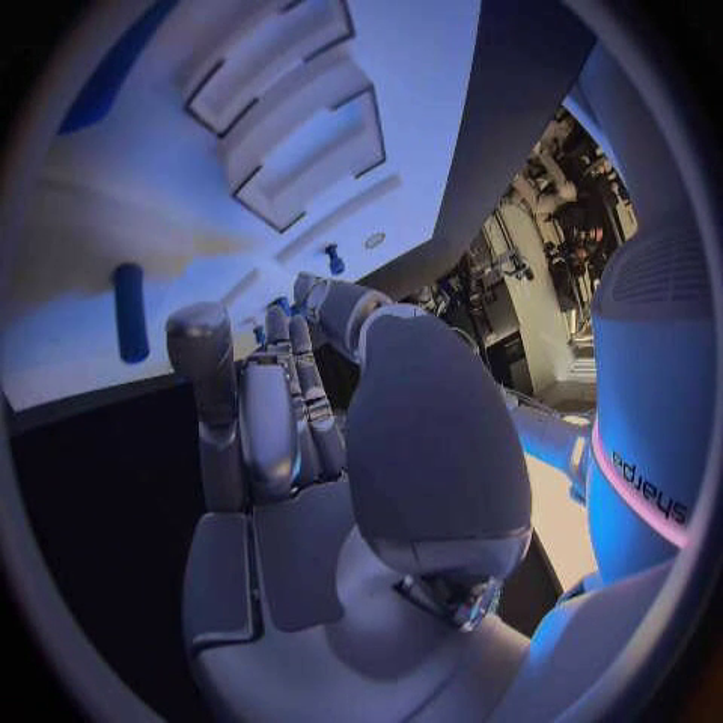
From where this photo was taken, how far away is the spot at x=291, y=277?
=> 189 mm
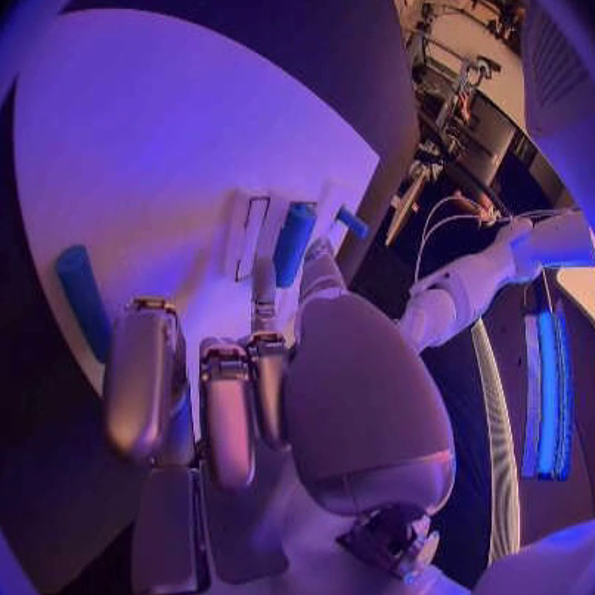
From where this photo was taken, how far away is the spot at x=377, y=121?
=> 220 mm
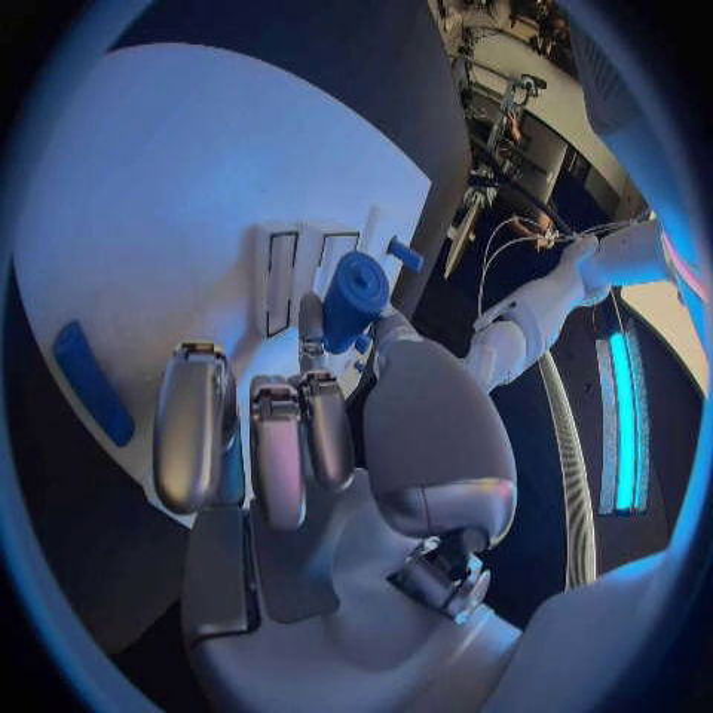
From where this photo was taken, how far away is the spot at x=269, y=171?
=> 77 mm
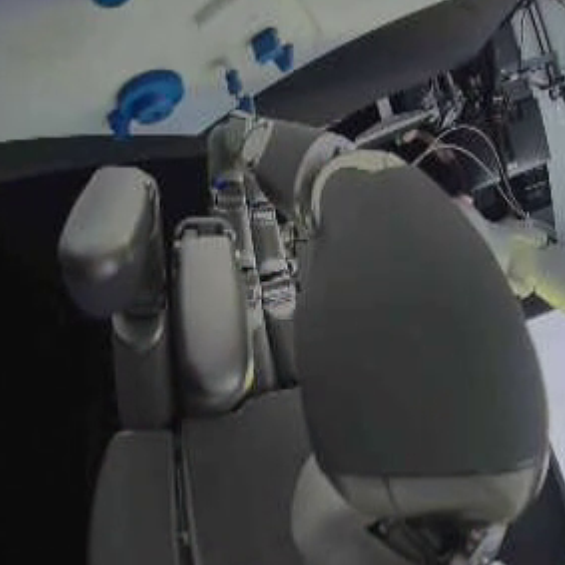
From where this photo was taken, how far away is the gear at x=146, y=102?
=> 201 mm
